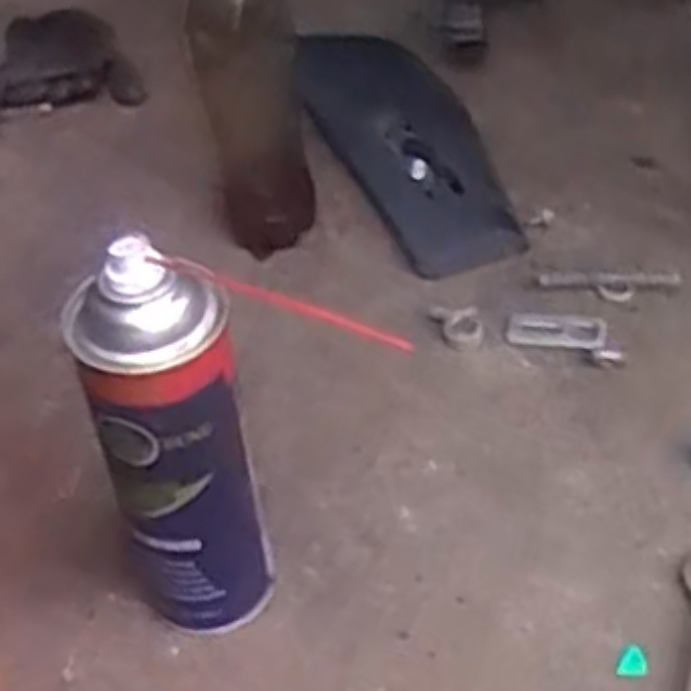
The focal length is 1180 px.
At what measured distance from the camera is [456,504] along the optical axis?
66.4 cm

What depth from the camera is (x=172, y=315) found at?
485 millimetres

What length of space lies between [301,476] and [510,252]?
229mm

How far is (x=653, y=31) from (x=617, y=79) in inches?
3.18

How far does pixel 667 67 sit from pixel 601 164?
10.6 centimetres

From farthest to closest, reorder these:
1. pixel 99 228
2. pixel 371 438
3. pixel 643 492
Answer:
pixel 99 228 → pixel 371 438 → pixel 643 492

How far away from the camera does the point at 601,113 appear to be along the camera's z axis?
1013mm

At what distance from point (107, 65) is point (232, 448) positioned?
0.59 meters

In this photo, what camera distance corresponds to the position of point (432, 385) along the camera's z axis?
0.73 m

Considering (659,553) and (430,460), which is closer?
(659,553)

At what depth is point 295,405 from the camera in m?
0.73

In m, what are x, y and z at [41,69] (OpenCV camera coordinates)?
(-0.264, -0.240, 1.038)

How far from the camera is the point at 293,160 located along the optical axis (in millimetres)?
827

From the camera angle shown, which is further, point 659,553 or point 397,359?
point 397,359

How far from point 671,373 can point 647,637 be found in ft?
0.64

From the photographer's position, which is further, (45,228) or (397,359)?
(45,228)

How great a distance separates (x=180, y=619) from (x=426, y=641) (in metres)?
0.13

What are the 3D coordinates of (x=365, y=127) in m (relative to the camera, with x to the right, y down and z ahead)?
(0.016, -0.171, 0.927)

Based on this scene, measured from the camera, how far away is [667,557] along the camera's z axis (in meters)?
0.61

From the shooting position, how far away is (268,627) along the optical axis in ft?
2.04

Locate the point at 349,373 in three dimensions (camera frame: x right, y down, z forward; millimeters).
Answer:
(3, 18, 748)

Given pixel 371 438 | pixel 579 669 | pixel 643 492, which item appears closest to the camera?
pixel 579 669

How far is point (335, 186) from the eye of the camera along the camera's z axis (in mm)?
918
